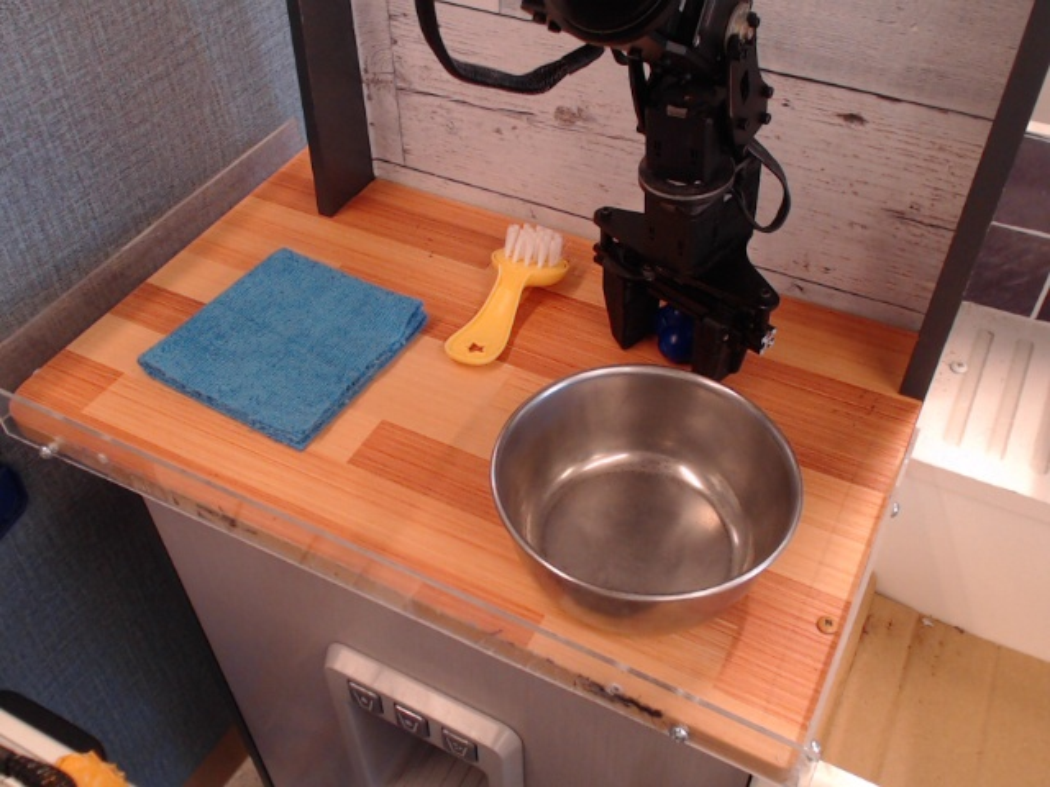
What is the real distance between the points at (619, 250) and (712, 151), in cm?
8.7
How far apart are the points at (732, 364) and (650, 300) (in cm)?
5.2
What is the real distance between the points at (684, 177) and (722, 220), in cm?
3.4
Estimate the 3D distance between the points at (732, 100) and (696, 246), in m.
0.071
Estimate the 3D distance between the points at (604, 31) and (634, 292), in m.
0.192
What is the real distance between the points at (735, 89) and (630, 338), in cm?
15.7
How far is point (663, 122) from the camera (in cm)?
39.5
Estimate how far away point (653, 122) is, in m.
0.398
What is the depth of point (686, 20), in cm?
34.1
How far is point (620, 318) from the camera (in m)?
0.490
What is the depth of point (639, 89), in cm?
39.7
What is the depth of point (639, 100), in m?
0.401
